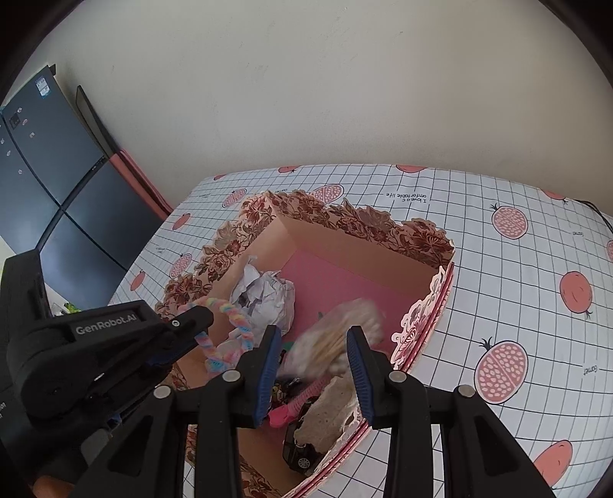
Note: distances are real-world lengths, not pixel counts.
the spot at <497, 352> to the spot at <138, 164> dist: 159.4 cm.
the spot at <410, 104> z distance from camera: 33.0 cm.
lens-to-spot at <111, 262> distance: 90.9 cm.
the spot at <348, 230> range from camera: 23.1 cm.
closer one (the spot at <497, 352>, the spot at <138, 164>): The spot at <497, 352>.
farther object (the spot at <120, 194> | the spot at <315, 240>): The spot at <120, 194>.
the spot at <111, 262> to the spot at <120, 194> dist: 36.6 cm.
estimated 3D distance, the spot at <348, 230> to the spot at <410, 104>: 31.9 cm.
